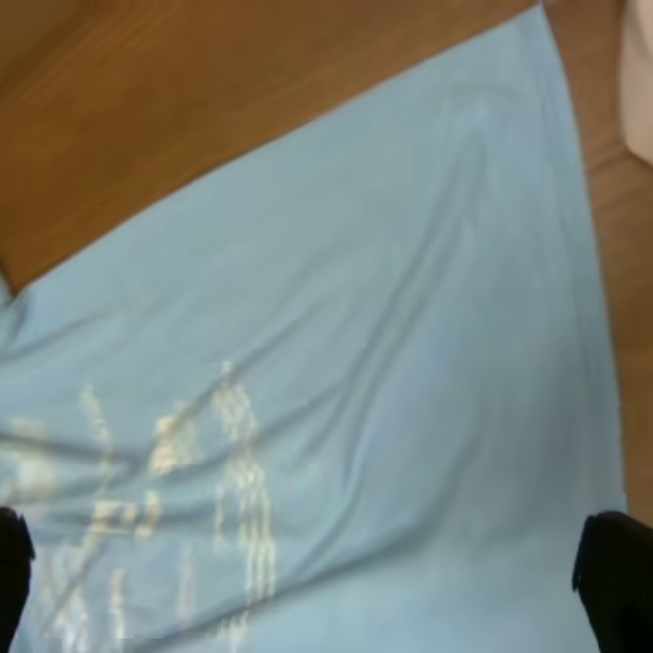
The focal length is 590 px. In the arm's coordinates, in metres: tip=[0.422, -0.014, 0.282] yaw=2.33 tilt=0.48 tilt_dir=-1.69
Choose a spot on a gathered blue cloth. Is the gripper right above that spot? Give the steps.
Gathered blue cloth: pixel (282, 407)
Going straight down, the gripper lands at: (453, 352)
Gap right in the image ≈ -0.116 m
Gap up in the image ≈ -0.043 m
Image right, in the arm's axes = (cos(yaw), sin(yaw)) = (cos(2.33), sin(2.33)) = (-0.688, 0.725)
Image up, in the arm's axes = (-sin(yaw), cos(yaw)) = (-0.725, -0.688)
Move = gap right × image right + gap up × image up = -0.116 × (-0.688, 0.725) + (-0.043) × (-0.725, -0.688) = (0.111, -0.055) m
Target = tip + move = (0.422, -0.014) + (0.111, -0.055) = (0.533, -0.069) m
Distance to move = √(0.111² + (-0.055)²) = 0.124 m
Lined up (within 0.02 m)? 0.124 ≥ 0.02, so no
